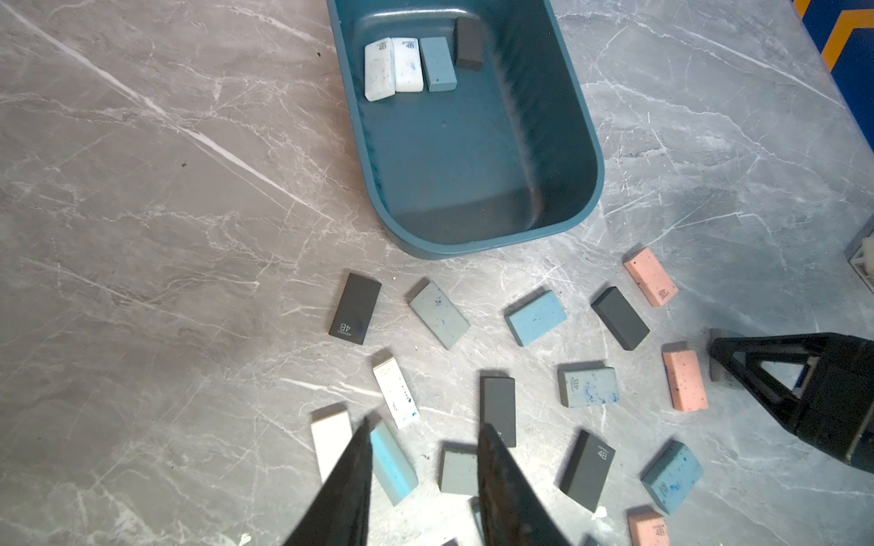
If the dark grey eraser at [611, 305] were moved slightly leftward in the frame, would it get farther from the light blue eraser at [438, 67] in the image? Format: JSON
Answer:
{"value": "no"}
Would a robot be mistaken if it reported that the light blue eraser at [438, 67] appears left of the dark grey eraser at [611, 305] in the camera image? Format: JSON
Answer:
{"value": "no"}
